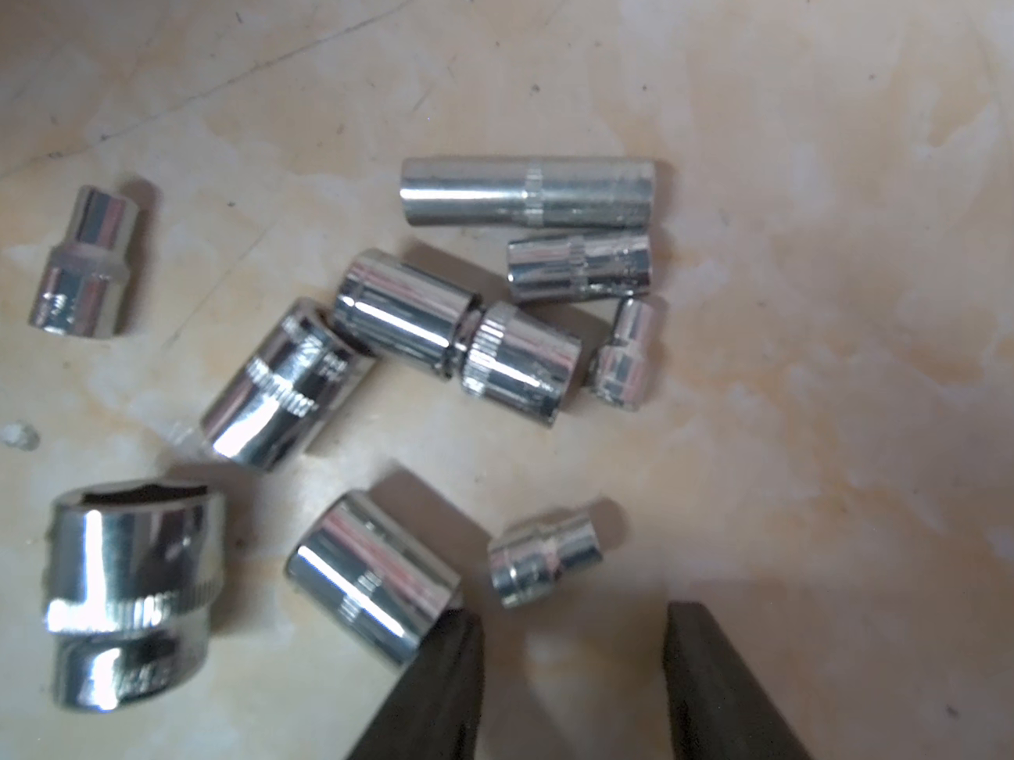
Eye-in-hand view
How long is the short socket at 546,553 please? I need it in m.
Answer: approximately 0.021 metres
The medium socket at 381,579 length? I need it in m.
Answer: approximately 0.027 metres
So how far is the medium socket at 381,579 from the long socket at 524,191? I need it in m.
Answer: approximately 0.069 metres
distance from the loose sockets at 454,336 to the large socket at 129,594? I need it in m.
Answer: approximately 0.063 metres
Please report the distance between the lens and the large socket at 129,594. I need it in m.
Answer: approximately 0.083 metres
